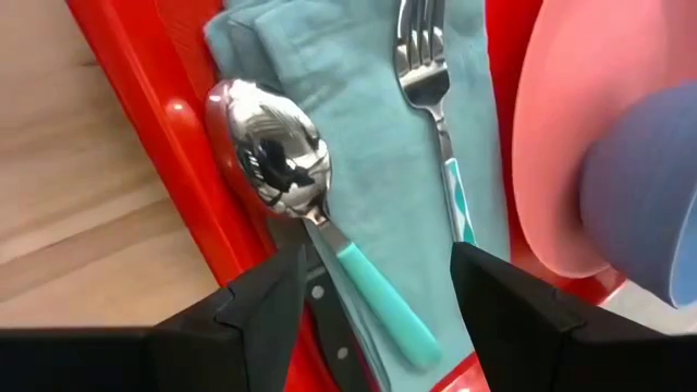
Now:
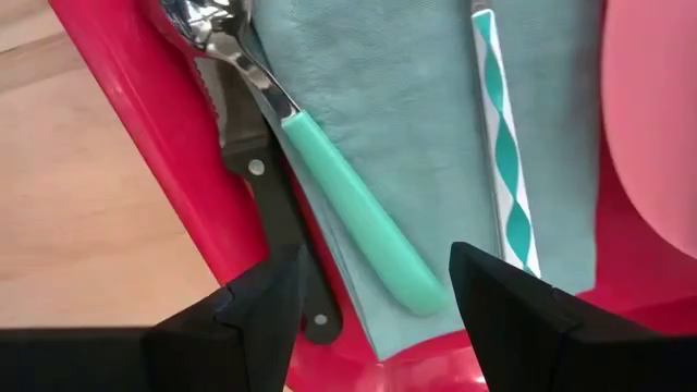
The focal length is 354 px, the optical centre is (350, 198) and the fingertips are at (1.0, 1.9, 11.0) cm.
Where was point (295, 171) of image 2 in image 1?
[336, 284]
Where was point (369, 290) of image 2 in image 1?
[389, 356]
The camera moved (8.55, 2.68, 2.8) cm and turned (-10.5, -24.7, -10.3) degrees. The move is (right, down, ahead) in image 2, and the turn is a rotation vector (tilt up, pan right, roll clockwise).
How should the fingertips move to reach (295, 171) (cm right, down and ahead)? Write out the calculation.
In image 1: (336, 284)
Lens distortion: small
With the camera's turn undone = (336, 284) rotated by (10.5, 24.7, 10.3) degrees = (483, 231)
Disparity in x = 483 − 295 = 188 px
Pixels from centre = 483 − 350 = 133 px
Depth = (focal length × move right − pixels from centre × move ahead) / disparity = (354 × 8.55 − 133 × 2.8) / 188 = (3026.7 − 372.4) / 188 = 2654.3 / 188 = 14.1 cm
Right of the camera = (x − centre x) × depth / focal length = (295 − 350) × 14.1 / 354 = -2.2 cm
Down from the camera = (y − centre y) × depth / focal length = (171 − 198) × 14.1 / 354 = -1.1 cm
From the fingertips = (right, down, depth) − fingertips = (-2.2, -1.1, 14.1) − (1.0, 1.9, 11.0) = (-3.2, -3.0, 3.1) cm
Between the fingers? no
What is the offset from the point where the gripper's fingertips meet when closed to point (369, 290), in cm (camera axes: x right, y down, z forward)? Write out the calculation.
In image 1: (389, 356)
Lens distortion: small
With the camera's turn undone = (389, 356) rotated by (10.5, 24.7, 10.3) degrees = (526, 317)
Disparity in x = 526 − 369 = 157 px
Pixels from centre = 526 − 350 = 176 px
Depth = (focal length × move right − pixels from centre × move ahead) / disparity = (354 × 8.55 − 176 × 2.8) / 157 = (3026.7 − 492.8) / 157 = 2533.9 / 157 = 16.1 cm
Right of the camera = (x − centre x) × depth / focal length = (369 − 350) × 16.1 / 354 = 0.9 cm
Down from the camera = (y − centre y) × depth / focal length = (290 − 198) × 16.1 / 354 = 4.2 cm
From the fingertips = (right, down, depth) − fingertips = (0.9, 4.2, 16.1) − (1.0, 1.9, 11.0) = (-0.1, 2.3, 5.1) cm
Between the fingers? no
